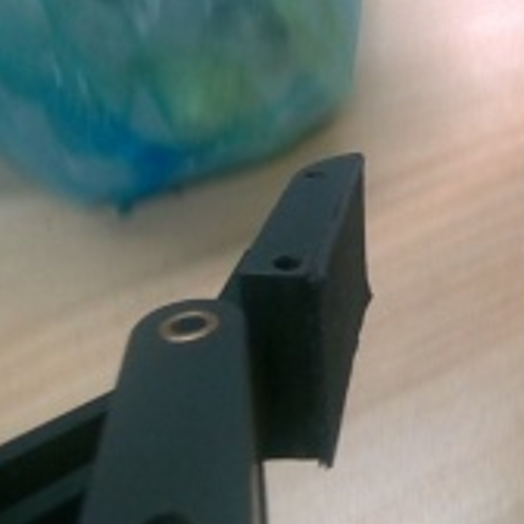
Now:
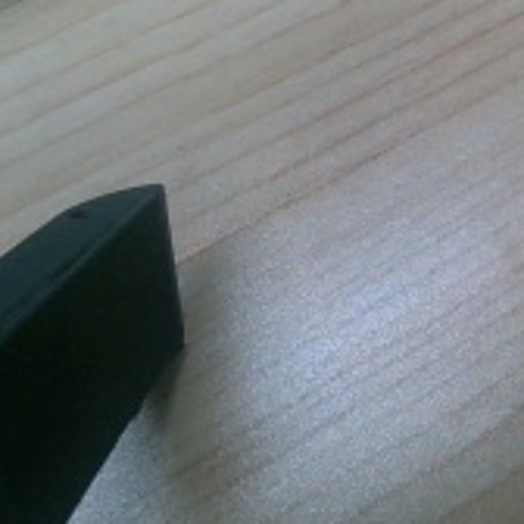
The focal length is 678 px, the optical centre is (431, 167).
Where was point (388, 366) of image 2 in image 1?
[454, 476]
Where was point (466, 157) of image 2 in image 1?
[498, 367]
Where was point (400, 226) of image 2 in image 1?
[462, 402]
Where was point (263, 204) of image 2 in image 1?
[391, 385]
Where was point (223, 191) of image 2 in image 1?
[370, 377]
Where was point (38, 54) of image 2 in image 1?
hidden
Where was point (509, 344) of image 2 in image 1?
[517, 470]
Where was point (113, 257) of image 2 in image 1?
on the gripper
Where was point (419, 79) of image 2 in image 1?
[474, 321]
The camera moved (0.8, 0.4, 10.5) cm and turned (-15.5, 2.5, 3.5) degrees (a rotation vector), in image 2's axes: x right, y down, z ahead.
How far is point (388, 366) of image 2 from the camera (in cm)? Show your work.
Match in image 1: (454, 476)
Lens distortion: small
Without the rotation = (454, 476) rotated by (15.5, -2.5, -3.5) degrees = (436, 273)
Disparity in y = 273 - 366 = -93 px
Pixels from centre = 273 - 167 = 106 px
Depth = (focal length * move down - pixels from centre * move ahead) / disparity = (678 * 0.4 - 106 * 10.5) / (-93) = (271.2 - 1113) / (-93) = -841.8 / (-93) = 9.1 cm
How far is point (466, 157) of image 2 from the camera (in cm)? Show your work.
Match in image 1: (498, 367)
Lens distortion: small
Without the rotation = (498, 367) rotated by (15.5, -2.5, -3.5) degrees = (472, 174)
Disparity in y = 174 - 157 = 17 px
Pixels from centre = 174 - 167 = 7 px
Depth = (focal length * move down - pixels from centre * move ahead) / disparity = (678 * 0.4 - 7 * 10.5) / 17 = (271.2 - 73.5) / 17 = 197.7 / 17 = 11.6 cm
